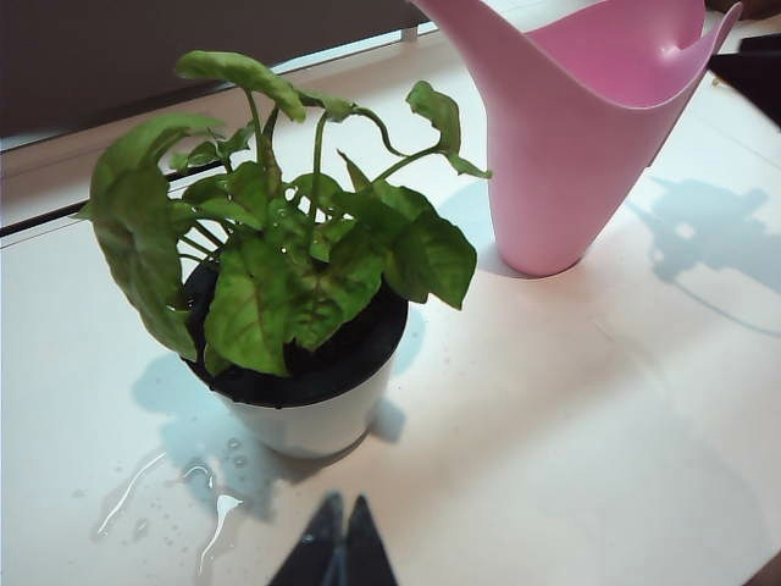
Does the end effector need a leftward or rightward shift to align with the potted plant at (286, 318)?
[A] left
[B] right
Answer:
A
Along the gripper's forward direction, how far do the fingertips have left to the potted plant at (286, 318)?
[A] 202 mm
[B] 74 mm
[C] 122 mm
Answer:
C
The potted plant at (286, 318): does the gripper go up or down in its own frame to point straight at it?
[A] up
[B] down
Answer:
B
